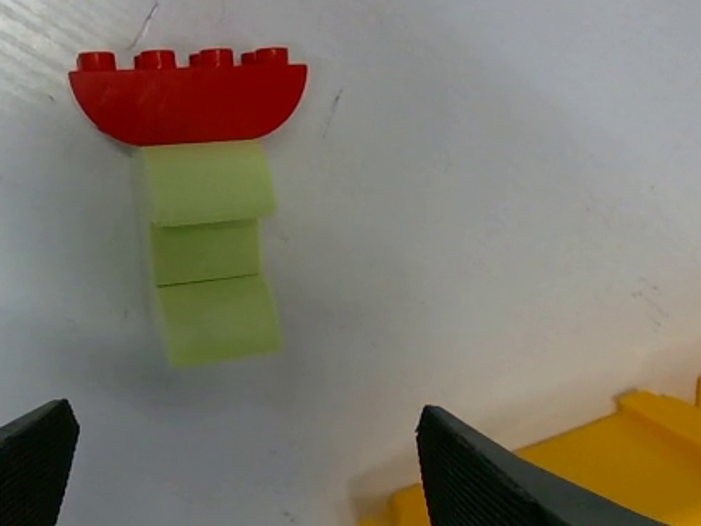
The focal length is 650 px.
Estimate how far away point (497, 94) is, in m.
0.232
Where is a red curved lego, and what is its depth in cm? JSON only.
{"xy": [217, 99], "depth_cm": 17.1}
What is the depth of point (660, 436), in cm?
27.0
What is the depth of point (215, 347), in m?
0.181
